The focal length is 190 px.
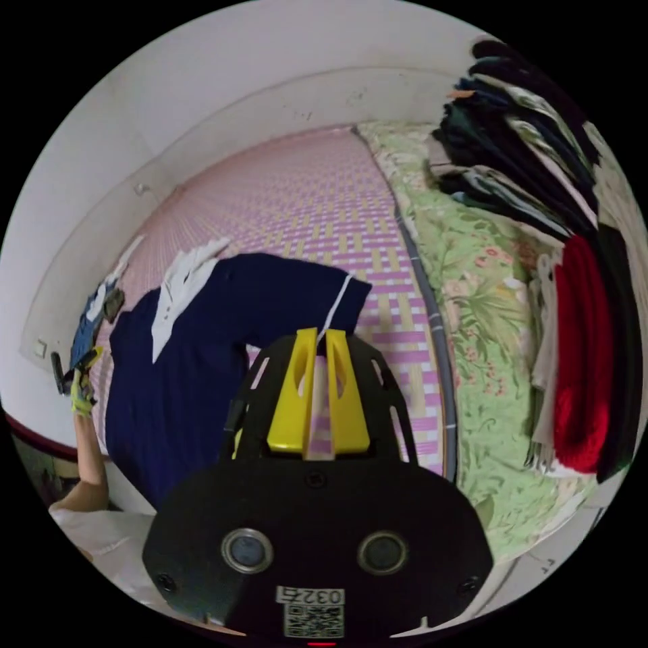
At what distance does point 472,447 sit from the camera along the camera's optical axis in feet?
0.571

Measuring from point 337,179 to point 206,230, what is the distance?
537mm

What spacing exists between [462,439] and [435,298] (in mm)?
227

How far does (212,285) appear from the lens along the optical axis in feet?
1.414

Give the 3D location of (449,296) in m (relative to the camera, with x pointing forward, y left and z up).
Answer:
(0.267, -0.202, 0.055)

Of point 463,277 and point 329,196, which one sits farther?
point 329,196

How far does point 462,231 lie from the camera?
0.286 m

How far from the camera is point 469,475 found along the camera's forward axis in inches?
6.29

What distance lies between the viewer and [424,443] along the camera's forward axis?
216 mm

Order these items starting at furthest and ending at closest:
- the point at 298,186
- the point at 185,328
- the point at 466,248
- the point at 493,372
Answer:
1. the point at 298,186
2. the point at 185,328
3. the point at 466,248
4. the point at 493,372

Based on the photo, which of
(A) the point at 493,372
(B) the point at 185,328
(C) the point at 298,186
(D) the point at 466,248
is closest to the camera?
(A) the point at 493,372

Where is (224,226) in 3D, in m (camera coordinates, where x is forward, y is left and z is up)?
(0.579, 0.363, 0.379)

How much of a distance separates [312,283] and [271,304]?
0.092 meters

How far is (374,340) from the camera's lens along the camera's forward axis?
298 mm

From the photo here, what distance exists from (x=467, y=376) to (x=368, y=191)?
0.568 meters

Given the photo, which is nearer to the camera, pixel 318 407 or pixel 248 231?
pixel 318 407

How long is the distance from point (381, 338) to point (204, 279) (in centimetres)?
47.2

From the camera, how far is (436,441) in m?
0.213

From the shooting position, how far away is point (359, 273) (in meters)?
0.361

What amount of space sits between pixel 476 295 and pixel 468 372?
12.0 cm

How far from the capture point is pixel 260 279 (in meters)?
0.401

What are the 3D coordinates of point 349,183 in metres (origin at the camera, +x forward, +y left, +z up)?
(0.531, -0.083, 0.494)

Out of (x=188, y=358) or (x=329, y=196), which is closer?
(x=188, y=358)
